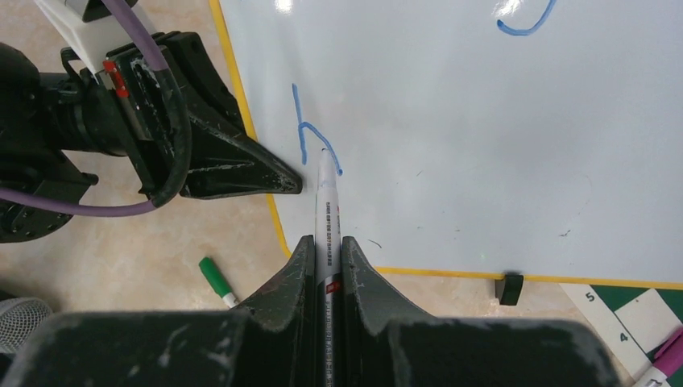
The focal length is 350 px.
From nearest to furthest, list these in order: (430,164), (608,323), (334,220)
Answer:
(334,220) → (430,164) → (608,323)

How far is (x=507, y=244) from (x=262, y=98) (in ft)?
0.64

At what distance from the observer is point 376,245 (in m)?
0.27

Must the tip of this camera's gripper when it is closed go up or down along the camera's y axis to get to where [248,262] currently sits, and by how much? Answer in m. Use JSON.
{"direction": "down", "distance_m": 0.043}

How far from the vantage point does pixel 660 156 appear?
0.607 feet

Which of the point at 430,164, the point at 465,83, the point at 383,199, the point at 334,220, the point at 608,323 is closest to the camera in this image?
the point at 334,220

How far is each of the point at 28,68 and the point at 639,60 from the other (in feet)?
1.11

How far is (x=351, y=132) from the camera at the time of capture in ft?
0.69

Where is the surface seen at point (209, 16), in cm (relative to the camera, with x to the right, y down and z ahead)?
(-14.9, -20.1, 38.8)

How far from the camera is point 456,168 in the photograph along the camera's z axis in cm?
21.5

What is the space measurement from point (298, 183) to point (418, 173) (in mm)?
81

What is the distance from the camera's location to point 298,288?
0.09m

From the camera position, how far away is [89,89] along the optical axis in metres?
0.22

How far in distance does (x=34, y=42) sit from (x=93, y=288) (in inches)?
12.43

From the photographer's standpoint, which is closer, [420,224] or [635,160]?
[635,160]

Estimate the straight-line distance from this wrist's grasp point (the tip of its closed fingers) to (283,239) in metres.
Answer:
0.15

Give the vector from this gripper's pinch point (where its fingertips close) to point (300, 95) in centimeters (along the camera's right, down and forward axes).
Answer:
(-2.0, -7.9, 5.3)

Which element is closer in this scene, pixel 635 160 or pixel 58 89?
pixel 635 160

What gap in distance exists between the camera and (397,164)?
0.22m

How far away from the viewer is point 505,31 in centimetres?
16.1

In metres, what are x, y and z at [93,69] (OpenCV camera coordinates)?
(-0.136, -0.069, 0.189)

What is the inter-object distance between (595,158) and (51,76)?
349 millimetres

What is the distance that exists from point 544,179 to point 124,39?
25.9 centimetres

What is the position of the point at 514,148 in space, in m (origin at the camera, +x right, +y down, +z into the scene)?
(0.099, -0.027, 0.199)

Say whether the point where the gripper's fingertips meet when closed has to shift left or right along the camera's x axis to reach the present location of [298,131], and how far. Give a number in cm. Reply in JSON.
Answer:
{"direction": "left", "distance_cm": 2.3}

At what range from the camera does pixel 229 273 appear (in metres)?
0.34

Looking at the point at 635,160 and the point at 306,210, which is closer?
the point at 635,160
